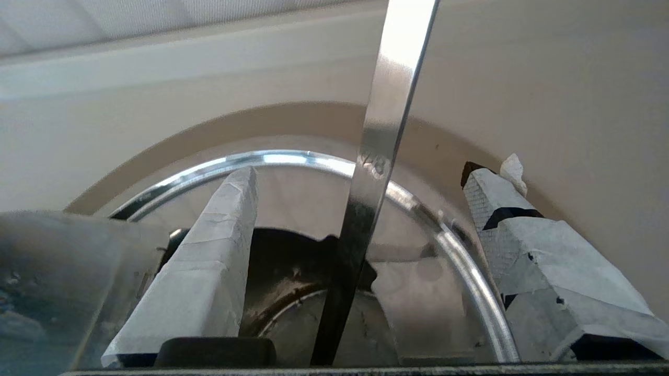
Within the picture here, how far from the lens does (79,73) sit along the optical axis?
0.870 feet

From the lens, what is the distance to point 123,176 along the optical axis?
0.683 feet

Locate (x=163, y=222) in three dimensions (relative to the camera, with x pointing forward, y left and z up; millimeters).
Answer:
(185, 96, -18)

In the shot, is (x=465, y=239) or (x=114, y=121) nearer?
(x=465, y=239)

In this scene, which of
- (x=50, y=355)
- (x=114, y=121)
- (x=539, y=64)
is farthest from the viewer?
(x=114, y=121)

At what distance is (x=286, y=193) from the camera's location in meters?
0.185

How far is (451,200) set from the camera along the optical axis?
147 millimetres

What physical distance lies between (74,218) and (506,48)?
0.248 metres

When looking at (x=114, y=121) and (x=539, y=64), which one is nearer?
(x=539, y=64)

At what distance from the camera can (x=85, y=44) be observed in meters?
0.270

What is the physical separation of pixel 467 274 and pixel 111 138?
248mm

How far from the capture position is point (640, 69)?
16.7 centimetres

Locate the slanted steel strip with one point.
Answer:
(384,136)

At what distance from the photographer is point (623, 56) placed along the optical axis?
172 millimetres

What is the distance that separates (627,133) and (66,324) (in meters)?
0.264

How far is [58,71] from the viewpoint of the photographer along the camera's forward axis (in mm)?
268

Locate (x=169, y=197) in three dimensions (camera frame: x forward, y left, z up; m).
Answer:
(0.193, 0.096, -0.005)

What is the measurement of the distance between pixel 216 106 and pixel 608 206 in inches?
8.80
